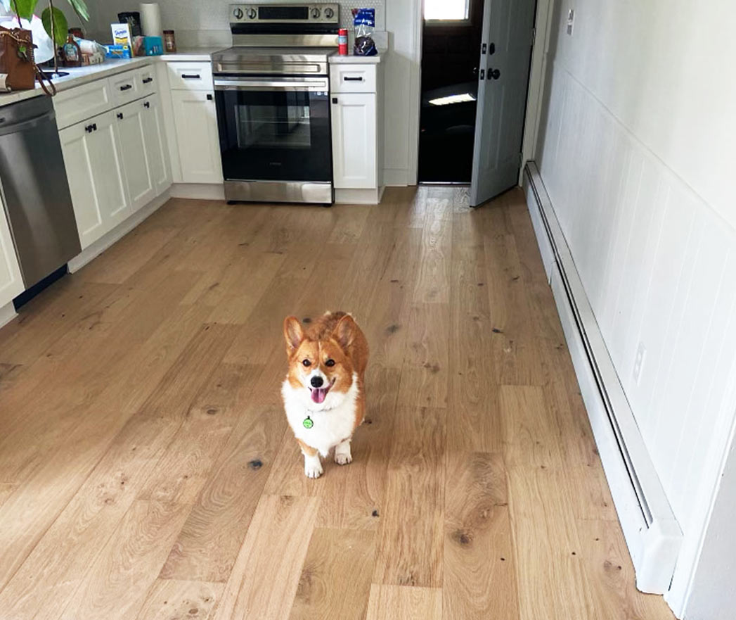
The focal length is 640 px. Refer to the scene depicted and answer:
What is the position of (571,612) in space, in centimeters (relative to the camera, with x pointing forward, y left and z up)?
(155, -49, -73)

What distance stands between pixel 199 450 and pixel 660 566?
1376 mm

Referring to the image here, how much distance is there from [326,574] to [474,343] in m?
1.31

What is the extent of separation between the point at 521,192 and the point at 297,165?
1.65 m

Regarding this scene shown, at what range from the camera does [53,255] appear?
3.12 meters

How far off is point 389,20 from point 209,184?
1.69 m

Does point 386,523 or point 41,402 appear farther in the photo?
point 41,402

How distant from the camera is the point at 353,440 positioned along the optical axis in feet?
7.04

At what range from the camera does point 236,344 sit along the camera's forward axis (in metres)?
2.70

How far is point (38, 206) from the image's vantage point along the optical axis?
2979 mm

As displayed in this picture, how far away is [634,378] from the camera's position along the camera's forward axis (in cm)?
196

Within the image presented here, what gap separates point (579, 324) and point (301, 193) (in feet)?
7.92

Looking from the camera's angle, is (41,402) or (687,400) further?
(41,402)

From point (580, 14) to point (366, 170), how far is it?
1611mm

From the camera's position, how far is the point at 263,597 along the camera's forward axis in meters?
1.59

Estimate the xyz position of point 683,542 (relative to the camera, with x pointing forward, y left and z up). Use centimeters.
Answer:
(148, -73, -54)

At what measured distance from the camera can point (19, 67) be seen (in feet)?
9.26

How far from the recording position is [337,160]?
4.33 meters

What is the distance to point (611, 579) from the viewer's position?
163 centimetres

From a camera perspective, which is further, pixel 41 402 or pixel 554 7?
pixel 554 7

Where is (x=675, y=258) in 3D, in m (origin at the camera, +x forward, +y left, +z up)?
(1.66, -0.80, 0.13)

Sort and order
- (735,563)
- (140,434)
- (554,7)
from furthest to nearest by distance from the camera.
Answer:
(554,7) > (140,434) > (735,563)

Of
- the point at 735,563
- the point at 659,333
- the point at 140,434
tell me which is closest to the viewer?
the point at 735,563
